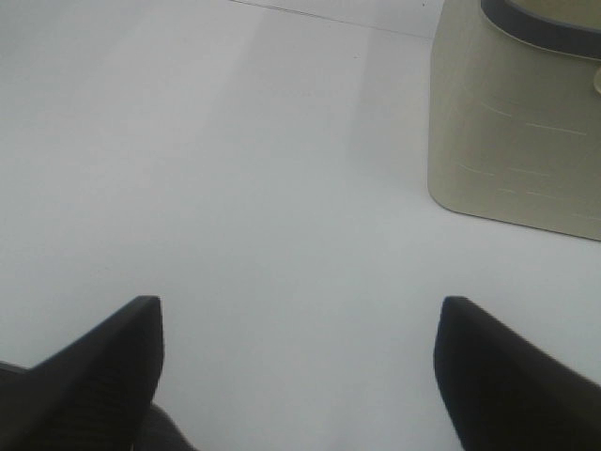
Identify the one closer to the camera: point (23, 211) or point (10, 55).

point (23, 211)

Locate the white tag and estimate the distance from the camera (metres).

no white tag in view

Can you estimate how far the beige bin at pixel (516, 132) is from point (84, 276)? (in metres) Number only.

0.366

